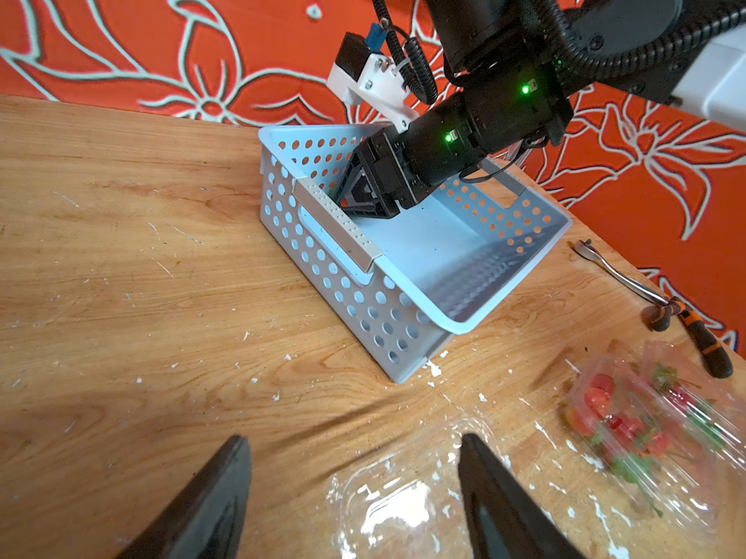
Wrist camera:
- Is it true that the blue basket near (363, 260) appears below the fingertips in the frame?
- No.
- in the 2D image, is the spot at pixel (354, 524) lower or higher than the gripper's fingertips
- In the 2D image, the spot at pixel (354, 524) appears lower than the gripper's fingertips.
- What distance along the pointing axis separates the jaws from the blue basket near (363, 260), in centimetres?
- Still 12.1 cm.
